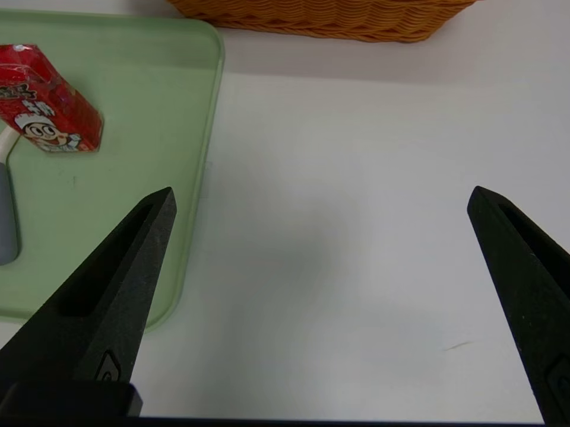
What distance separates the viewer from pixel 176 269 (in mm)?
288

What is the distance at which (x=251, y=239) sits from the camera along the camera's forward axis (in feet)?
0.960

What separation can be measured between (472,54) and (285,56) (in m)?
0.160

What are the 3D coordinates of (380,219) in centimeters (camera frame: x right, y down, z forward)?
(7.2, 0.4, 29.1)

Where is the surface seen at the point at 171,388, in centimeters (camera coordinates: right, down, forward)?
(-7.9, 12.2, 26.6)

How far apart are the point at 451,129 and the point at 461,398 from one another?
0.199 metres

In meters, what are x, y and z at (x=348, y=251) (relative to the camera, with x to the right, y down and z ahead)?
(0.047, 0.028, 0.286)

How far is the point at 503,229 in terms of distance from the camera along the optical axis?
98 millimetres

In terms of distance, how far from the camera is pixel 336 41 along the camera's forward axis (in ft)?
1.109

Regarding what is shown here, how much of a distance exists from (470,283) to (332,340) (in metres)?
0.107

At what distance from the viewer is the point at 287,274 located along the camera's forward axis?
28.3cm

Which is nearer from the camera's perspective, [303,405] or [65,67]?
[303,405]

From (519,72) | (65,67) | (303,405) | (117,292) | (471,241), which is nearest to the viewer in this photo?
(117,292)

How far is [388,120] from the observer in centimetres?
31.4

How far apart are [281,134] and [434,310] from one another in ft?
0.583

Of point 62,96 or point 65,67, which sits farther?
point 65,67

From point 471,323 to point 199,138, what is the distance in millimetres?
249

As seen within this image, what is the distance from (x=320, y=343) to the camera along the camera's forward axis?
0.268 m

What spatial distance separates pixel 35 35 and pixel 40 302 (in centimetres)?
24.7

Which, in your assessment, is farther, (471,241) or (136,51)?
(136,51)

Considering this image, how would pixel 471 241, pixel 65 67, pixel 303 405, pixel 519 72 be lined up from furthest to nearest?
pixel 65 67 → pixel 519 72 → pixel 471 241 → pixel 303 405

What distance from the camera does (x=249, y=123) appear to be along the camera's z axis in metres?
0.321

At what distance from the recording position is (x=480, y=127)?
1.007 feet
